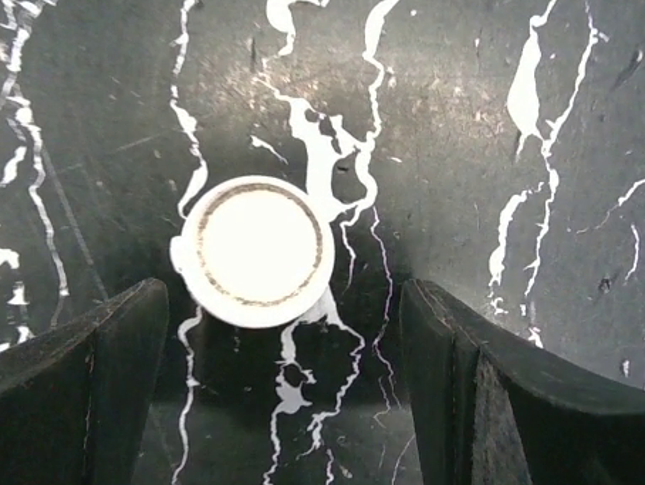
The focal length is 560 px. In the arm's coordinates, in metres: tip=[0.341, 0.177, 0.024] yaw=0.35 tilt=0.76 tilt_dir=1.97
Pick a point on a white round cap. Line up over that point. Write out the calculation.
White round cap: at (253, 249)
Going straight down, the gripper lands at: (284, 287)
Error right in the picture ≈ -0.009 m
Error up in the picture ≈ 0.011 m
Picture right, in the arm's axes = (cos(yaw), sin(yaw)) = (cos(0.35), sin(0.35)) = (0.939, 0.343)
Picture up, in the arm's axes = (-sin(yaw), cos(yaw)) = (-0.343, 0.939)
Move = error right × picture right + error up × picture up = -0.009 × (0.939, 0.343) + 0.011 × (-0.343, 0.939) = (-0.012, 0.007) m
Target = tip + move = (0.341, 0.177) + (-0.012, 0.007) = (0.329, 0.184) m
Distance to move = √((-0.012)² + 0.007²) = 0.014 m
Lined up already (within 0.02 m)? 0.014 < 0.02, so yes
